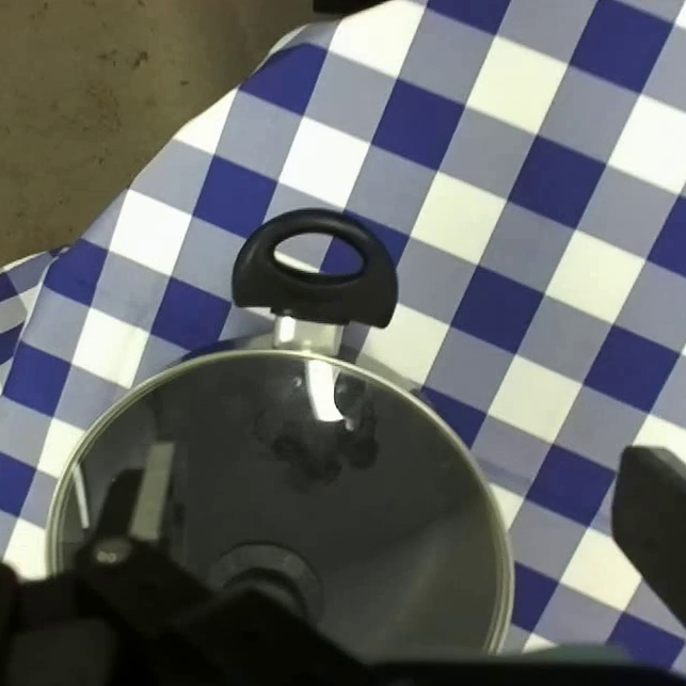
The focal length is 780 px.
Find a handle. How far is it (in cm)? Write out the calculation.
Position in the image: (336, 300)
Opposite edges: (240, 249), (396, 281)
Size in the image = sqrt((396 - 240)^2 + (281 - 249)^2) = 159 px
Physical size: about 7.7 cm
Depth = focal length * physical size / size in the image = 780 * 7.7 / 159 = 37.8 cm
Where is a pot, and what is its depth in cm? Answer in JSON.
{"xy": [313, 497], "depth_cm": 40.5}
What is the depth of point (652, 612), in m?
0.503
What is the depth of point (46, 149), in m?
1.248
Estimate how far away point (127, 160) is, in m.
1.231
